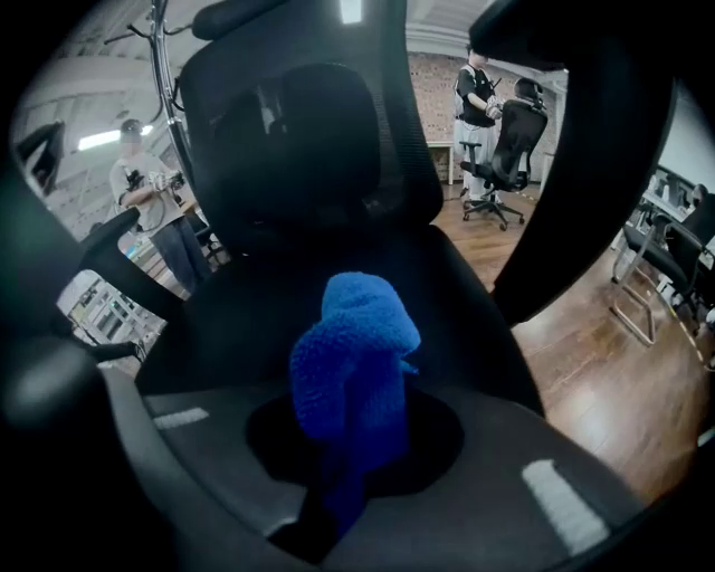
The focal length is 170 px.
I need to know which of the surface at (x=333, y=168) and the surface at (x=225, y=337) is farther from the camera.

the surface at (x=333, y=168)

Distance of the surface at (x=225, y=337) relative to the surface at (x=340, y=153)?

30cm

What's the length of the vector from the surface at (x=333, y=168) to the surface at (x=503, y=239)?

145cm

